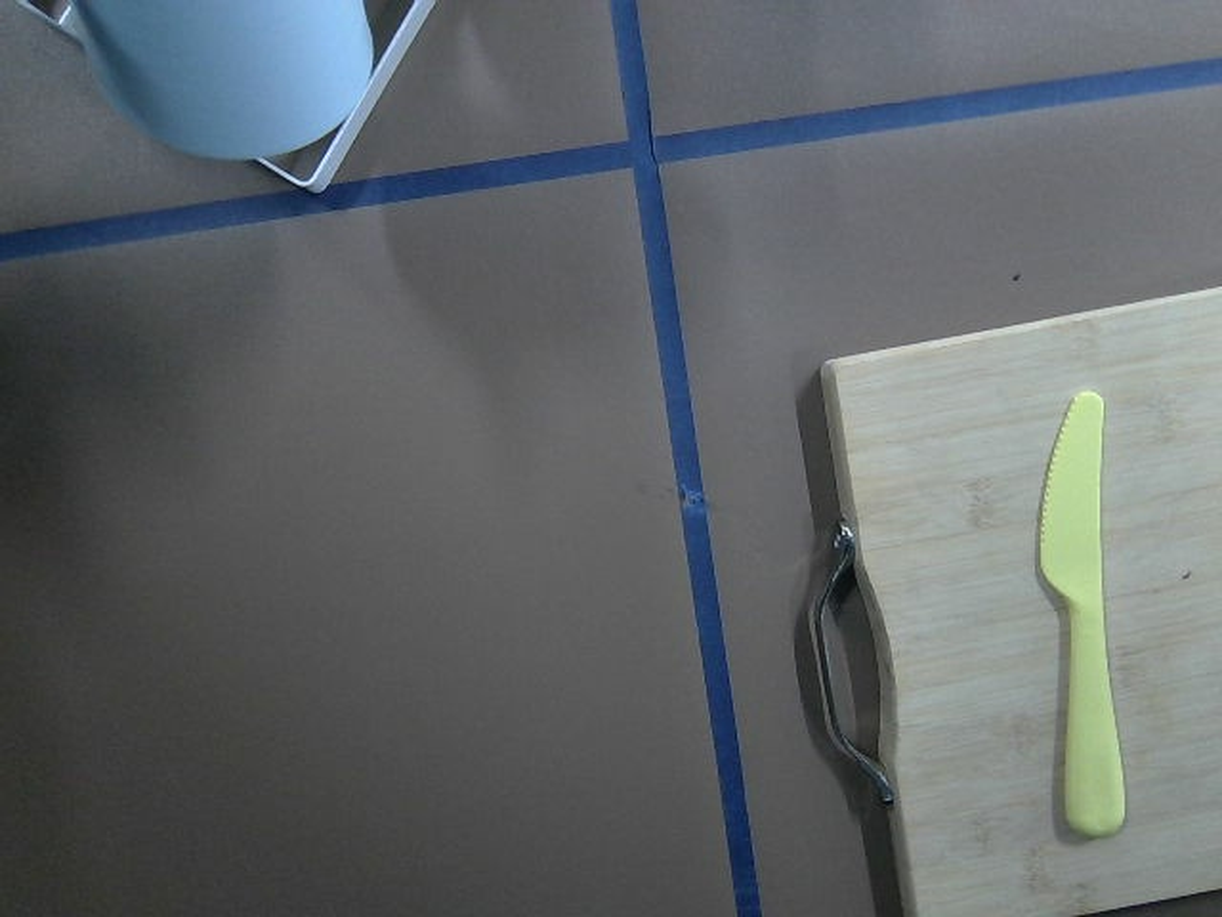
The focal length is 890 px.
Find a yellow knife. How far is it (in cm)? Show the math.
Position in the image: (1072, 553)
Endpoints: (1067, 412), (1090, 835)
Size in pixels = sqrt((1090 - 1067)^2 + (835 - 412)^2) = 424 px
True size: about 16.7 cm
Distance = focal length * true size / size in pixels = 890 * 16.7 / 424 = 35.1 cm
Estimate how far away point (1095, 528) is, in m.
0.339
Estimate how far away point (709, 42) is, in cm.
33.5
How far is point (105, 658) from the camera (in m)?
0.344
